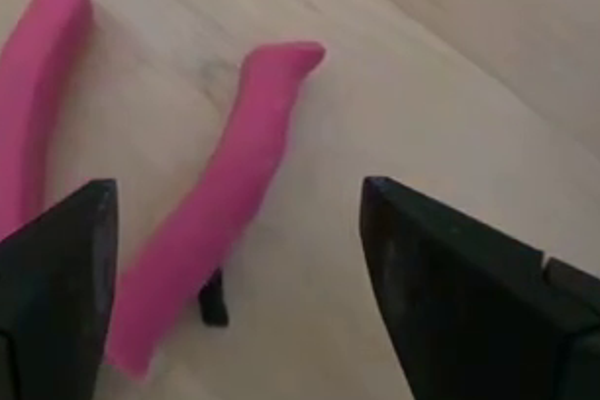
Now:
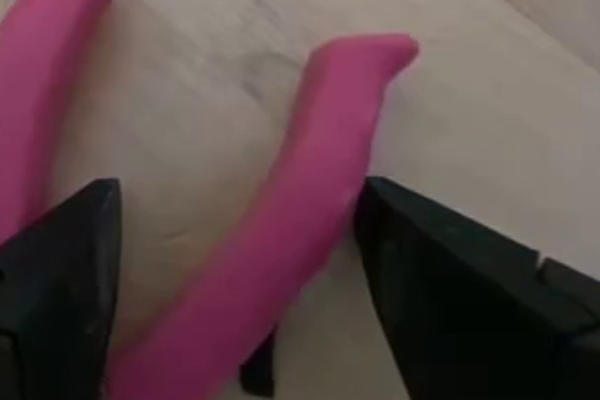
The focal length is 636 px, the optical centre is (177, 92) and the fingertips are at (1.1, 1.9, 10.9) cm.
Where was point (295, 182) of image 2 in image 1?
[232, 158]
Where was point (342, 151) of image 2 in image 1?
[262, 133]
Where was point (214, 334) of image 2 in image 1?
[170, 284]
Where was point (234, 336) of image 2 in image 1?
[185, 283]
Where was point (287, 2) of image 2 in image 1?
[232, 20]
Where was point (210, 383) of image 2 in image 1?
[169, 317]
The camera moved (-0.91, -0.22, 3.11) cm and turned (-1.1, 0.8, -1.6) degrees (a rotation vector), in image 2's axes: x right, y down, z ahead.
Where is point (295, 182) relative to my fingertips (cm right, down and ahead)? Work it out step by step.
Same point in image 1: (232, 158)
Lens distortion: small
Without the rotation = (232, 158) rotated by (1.1, -0.8, 1.6) degrees = (221, 147)
Disparity in x = 221 - 295 = -74 px
Pixels from centre = 221 - 177 = 44 px
Depth = (focal length * move right - pixels from centre * move ahead) / disparity = (636 * (-0.91) - 44 * 3.11) / (-74) = (-578.76 - 136.84) / (-74) = -715.6 / (-74) = 9.7 cm
Right of the camera = (x - centre x) * depth / focal length = (295 - 177) * 9.7 / 636 = 1.8 cm
Down from the camera = (y - centre y) * depth / focal length = (182 - 92) * 9.7 / 636 = 1.4 cm
Offset = (right, down, depth) - fingertips = (1.8, 1.4, 9.7) - (1.1, 1.9, 10.9) = (0.7, -0.5, -1.2) cm
If I closed now, would that point be between the fingertips? yes
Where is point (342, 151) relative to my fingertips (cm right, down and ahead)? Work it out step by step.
Same point in image 1: (262, 133)
Lens distortion: small
Without the rotation = (262, 133) rotated by (1.1, -0.8, 1.6) degrees = (252, 123)
Disparity in x = 252 - 342 = -90 px
Pixels from centre = 252 - 177 = 75 px
Depth = (focal length * move right - pixels from centre * move ahead) / disparity = (636 * (-0.91) - 75 * 3.11) / (-90) = (-578.76 - 233.25) / (-90) = -812.01 / (-90) = 9.0 cm
Right of the camera = (x - centre x) * depth / focal length = (342 - 177) * 9.0 / 636 = 2.3 cm
Down from the camera = (y - centre y) * depth / focal length = (151 - 92) * 9.0 / 636 = 0.8 cm
Offset = (right, down, depth) - fingertips = (2.3, 0.8, 9.0) - (1.1, 1.9, 10.9) = (1.2, -1.1, -1.9) cm
If I closed now, would that point be between the fingertips? maybe
